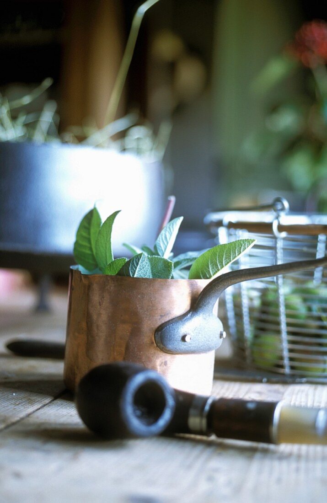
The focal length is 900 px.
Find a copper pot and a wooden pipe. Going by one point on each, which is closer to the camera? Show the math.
Copper pot: at (131, 327), depth ≈ 52.4 cm
Wooden pipe: at (186, 412), depth ≈ 47.3 cm
Compare the depths: 47.3 < 52.4
Closer: wooden pipe
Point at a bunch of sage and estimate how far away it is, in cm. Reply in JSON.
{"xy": [147, 256], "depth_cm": 53.3}
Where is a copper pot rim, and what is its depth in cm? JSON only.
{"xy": [135, 279], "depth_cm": 52.5}
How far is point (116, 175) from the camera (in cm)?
73.7
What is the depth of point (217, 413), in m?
0.466
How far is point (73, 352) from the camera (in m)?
0.552
